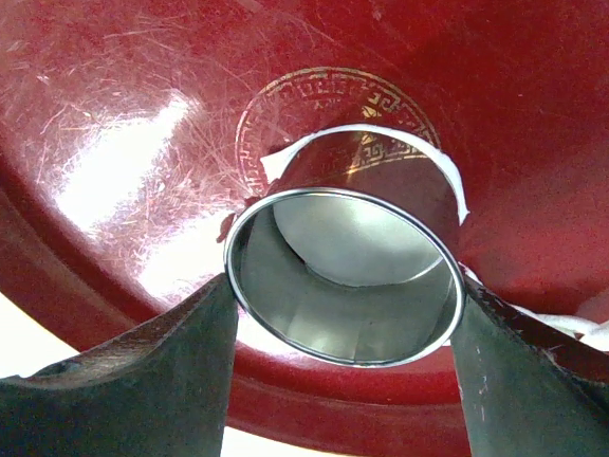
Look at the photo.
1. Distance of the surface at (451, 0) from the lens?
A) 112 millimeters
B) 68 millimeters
A
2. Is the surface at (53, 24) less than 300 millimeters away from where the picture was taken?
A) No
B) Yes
B
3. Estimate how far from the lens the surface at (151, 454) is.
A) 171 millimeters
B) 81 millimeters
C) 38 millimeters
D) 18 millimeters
B
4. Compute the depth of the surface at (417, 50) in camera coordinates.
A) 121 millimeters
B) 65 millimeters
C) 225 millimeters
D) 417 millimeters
A
